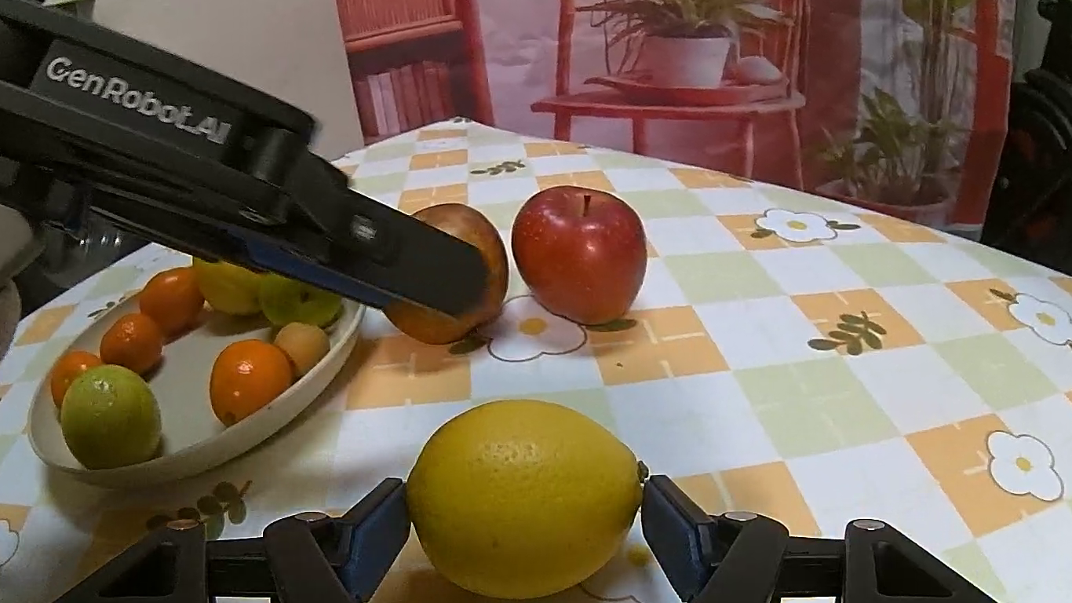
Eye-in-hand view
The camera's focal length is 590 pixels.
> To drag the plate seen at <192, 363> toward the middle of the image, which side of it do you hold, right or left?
right
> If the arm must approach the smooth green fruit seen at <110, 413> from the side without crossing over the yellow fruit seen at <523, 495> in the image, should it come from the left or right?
left
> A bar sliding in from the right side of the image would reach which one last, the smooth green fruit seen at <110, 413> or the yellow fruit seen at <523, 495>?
the smooth green fruit
